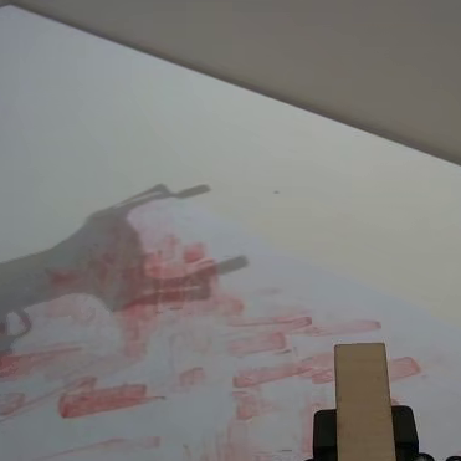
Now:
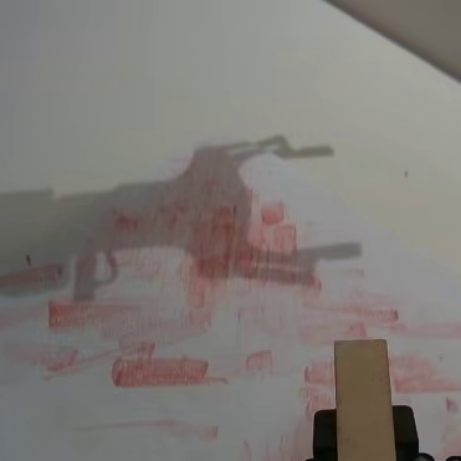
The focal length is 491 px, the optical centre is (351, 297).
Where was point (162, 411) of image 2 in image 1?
[109, 432]
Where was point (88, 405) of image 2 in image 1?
[39, 439]
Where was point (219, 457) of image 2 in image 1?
[165, 460]
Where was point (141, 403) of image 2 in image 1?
[89, 428]
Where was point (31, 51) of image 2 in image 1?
out of view
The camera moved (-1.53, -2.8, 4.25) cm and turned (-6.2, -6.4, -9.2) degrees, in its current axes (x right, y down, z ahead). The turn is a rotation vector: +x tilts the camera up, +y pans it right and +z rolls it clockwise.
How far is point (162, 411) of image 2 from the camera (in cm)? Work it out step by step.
Match in image 1: (109, 432)
Lens distortion: small
Without the rotation = (109, 432) rotated by (6.2, 6.4, 9.2) degrees = (165, 338)
Disparity in y = 338 - 411 = -73 px
Pixels from centre = 338 - 297 = 41 px
Depth = (focal length * move down - pixels from centre * move ahead) / disparity = (491 * (-2.8) - 41 * 4.25) / (-73) = (-1374.8 - 174.25) / (-73) = -1549.05 / (-73) = 21.2 cm
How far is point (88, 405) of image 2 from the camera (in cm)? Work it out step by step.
Match in image 1: (39, 439)
Lens distortion: small
Without the rotation = (39, 439) rotated by (6.2, 6.4, 9.2) degrees = (103, 333)
Disparity in y = 333 - 405 = -72 px
Pixels from centre = 333 - 297 = 36 px
Depth = (focal length * move down - pixels from centre * move ahead) / disparity = (491 * (-2.8) - 36 * 4.25) / (-72) = (-1374.8 - 153) / (-72) = -1527.8 / (-72) = 21.2 cm
